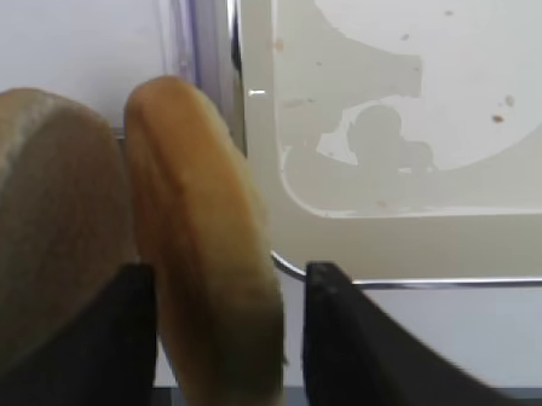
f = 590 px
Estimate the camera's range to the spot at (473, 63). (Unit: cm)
17.3 cm
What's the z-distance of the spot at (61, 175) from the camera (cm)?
13.2 cm
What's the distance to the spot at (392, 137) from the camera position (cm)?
18.3 cm
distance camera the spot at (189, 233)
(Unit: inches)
4.5 in
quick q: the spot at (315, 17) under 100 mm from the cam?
no
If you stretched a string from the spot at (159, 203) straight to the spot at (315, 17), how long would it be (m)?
0.074 m
